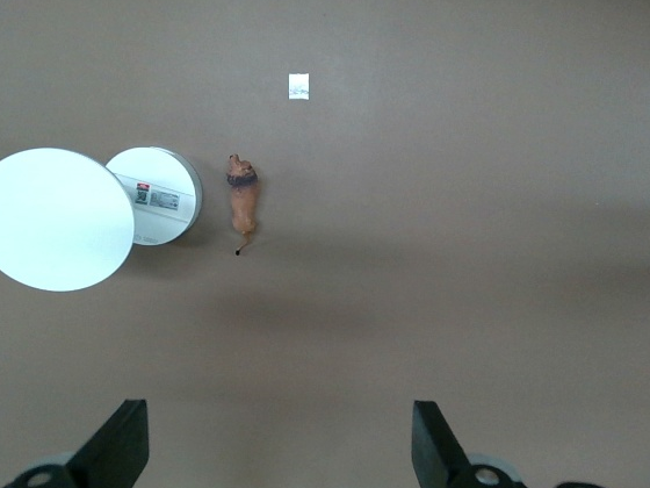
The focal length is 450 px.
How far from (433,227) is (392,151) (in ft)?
0.365

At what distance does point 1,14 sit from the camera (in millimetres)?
506

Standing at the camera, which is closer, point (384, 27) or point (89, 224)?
point (89, 224)

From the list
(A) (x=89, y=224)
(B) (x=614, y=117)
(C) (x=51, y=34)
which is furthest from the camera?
(B) (x=614, y=117)

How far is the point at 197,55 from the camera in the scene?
528 mm

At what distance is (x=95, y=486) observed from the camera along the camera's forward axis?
0.370 ft

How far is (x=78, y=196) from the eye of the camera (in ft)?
1.135

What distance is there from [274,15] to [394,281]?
0.361 meters

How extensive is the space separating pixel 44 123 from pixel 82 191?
0.265m

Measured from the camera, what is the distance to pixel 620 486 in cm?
68.7

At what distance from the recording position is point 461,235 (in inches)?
23.33

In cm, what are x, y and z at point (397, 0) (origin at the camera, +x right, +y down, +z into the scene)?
(8.5, -28.7, 52.8)

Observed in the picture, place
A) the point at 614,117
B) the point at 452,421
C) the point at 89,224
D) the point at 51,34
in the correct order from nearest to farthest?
1. the point at 89,224
2. the point at 51,34
3. the point at 614,117
4. the point at 452,421

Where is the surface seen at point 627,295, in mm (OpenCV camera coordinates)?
(412, 71, 623)

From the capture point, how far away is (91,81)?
1.730 feet

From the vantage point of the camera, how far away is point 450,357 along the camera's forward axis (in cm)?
62.8

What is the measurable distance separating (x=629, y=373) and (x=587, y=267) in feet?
0.575

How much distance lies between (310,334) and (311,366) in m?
0.048

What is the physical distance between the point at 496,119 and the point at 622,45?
0.173 meters

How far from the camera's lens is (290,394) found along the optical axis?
0.626 metres

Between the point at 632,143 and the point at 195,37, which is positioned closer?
the point at 195,37

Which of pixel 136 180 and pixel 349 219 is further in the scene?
pixel 349 219

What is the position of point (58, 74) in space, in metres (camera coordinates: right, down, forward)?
(-0.320, -0.202, 0.523)
